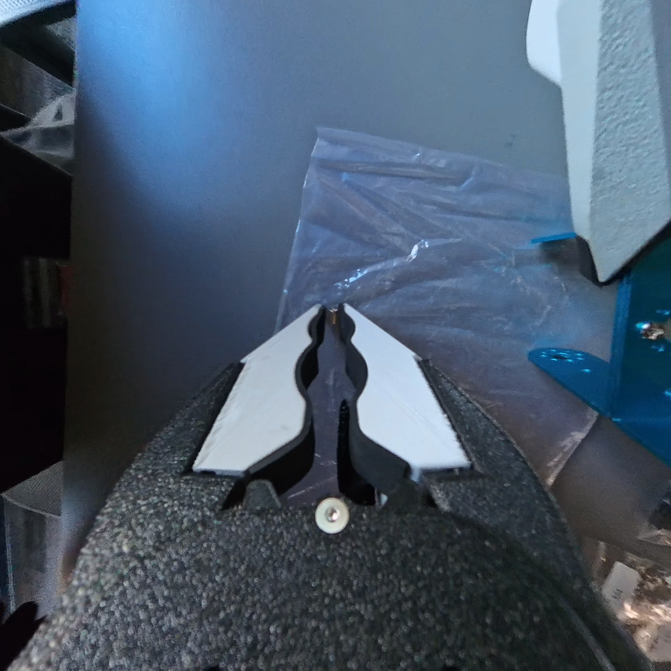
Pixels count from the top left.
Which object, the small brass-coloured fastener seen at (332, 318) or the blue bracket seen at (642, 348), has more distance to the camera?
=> small brass-coloured fastener
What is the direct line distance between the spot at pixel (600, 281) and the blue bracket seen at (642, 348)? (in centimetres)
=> 2.1
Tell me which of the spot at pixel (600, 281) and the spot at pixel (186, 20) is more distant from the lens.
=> spot at pixel (186, 20)
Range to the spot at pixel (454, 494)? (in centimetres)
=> 5.8
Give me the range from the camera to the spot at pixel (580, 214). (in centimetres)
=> 6.9
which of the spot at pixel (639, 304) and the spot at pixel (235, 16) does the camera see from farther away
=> spot at pixel (235, 16)
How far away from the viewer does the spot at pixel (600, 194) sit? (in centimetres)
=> 6.2
